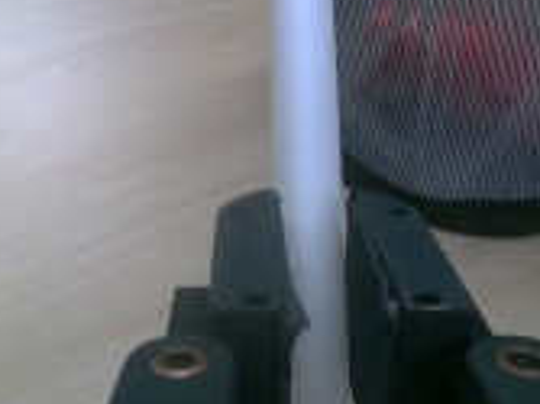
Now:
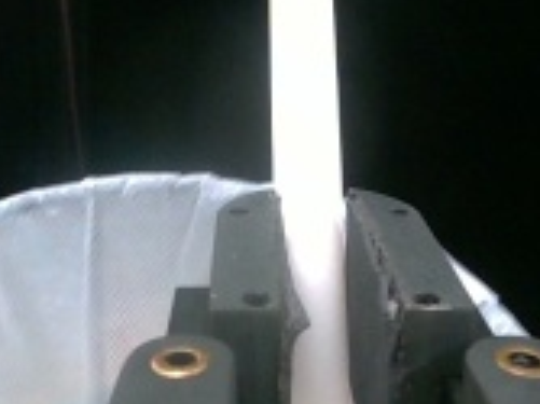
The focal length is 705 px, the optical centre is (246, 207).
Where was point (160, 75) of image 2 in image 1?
out of view
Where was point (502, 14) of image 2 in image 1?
out of view
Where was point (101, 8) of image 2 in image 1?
out of view
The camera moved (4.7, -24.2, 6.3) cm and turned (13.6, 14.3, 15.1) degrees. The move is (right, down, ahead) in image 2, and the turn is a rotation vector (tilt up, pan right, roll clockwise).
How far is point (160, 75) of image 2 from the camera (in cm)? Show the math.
Match in image 1: out of view, so can't triangulate
Estimated depth ≈ 145.8 cm
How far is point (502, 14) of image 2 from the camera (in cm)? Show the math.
Match in image 1: out of view, so can't triangulate
Estimated depth ≈ 107.8 cm
